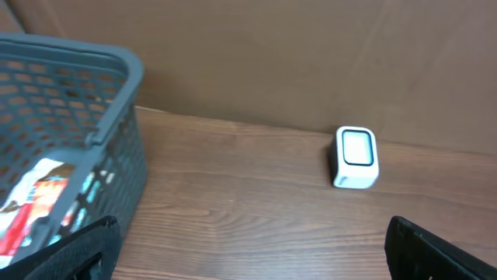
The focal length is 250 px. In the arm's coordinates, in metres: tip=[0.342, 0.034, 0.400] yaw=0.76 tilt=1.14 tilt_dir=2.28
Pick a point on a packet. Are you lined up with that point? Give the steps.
Packet: at (35, 197)
Going straight down, the gripper lands: below the image
Error right in the image ~ -0.261 m
Error up in the image ~ 0.117 m
Image right, in the arm's axes = (cos(yaw), sin(yaw)) = (cos(0.76), sin(0.76)) = (0.725, 0.689)
Image up, in the arm's axes = (-sin(yaw), cos(yaw)) = (-0.689, 0.725)
Move = error right * image right + error up * image up = -0.261 * (0.725, 0.689) + 0.117 * (-0.689, 0.725) = (-0.270, -0.095) m
Target = tip + move = (0.342, 0.034) + (-0.270, -0.095) = (0.072, -0.061) m
Distance to move = sqrt((-0.270)**2 + (-0.095)**2) = 0.286 m
Lined up (within 0.02 m)? 0.286 >= 0.02, so no
